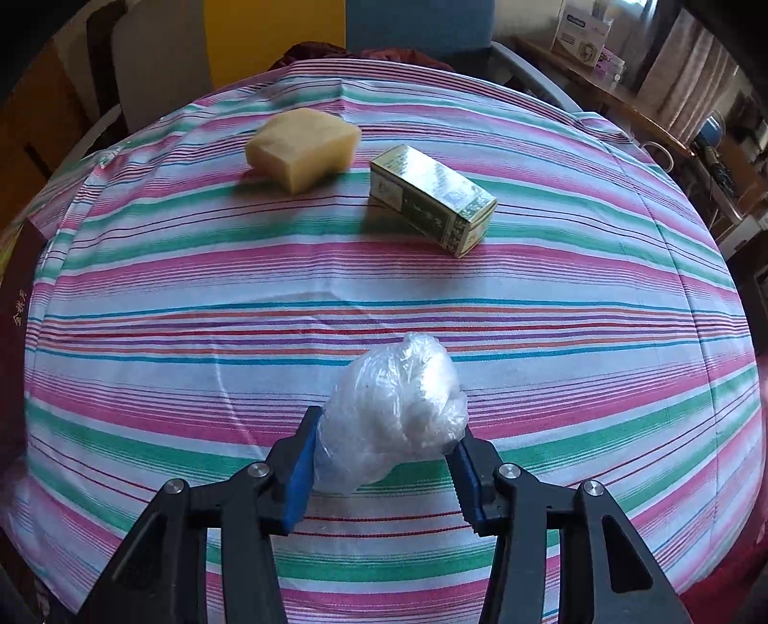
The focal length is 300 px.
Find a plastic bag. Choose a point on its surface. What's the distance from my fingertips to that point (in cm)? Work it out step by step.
Where the fingertips would meet: pixel (384, 416), depth ≈ 12.9 cm
Plastic bag: pixel (394, 417), depth ≈ 8.9 cm
Forward = object depth − fingertip depth = 8.9 − 12.9 = -4.0 cm
Right of the fingertips ≈ 0.3 cm
Down from the fingertips ≈ -1.1 cm
Distance = √(forward² + right² + down²) = √((-4.0)² + 0.3² + (-1.1)²) = 4.2 cm
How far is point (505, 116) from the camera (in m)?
0.23
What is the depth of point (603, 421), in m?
0.13
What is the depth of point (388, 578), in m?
0.10
